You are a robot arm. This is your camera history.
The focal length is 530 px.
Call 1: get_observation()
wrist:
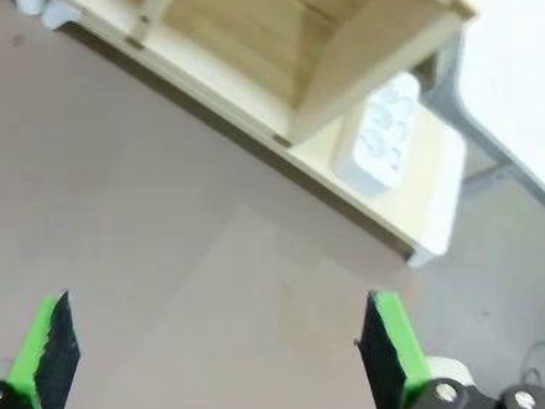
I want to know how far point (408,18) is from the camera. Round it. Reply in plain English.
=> Approximately 42cm.
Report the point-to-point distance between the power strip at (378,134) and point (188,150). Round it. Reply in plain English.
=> My estimate is 22cm.
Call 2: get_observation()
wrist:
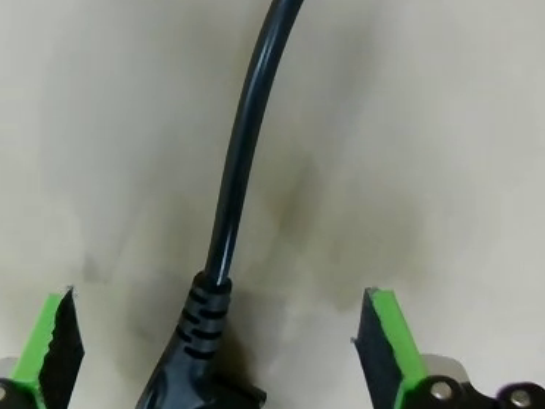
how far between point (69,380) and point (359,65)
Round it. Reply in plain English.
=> Best guess: 12cm.
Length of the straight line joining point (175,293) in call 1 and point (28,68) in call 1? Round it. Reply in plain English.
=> Around 29cm.
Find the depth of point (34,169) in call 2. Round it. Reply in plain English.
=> I'd estimate 15cm.
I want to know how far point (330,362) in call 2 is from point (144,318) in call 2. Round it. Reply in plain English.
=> I get 6cm.
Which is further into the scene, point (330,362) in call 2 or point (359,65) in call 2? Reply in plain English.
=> Point (330,362) in call 2, I'd say.
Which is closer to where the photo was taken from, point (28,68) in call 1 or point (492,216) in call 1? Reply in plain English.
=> Point (28,68) in call 1 is in front.
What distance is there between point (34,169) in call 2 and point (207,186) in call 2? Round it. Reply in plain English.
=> Just about 5cm.
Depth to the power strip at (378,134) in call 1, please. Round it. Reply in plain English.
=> I'd estimate 61cm.
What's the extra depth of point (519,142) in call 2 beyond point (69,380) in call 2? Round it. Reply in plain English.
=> The gap is 4cm.
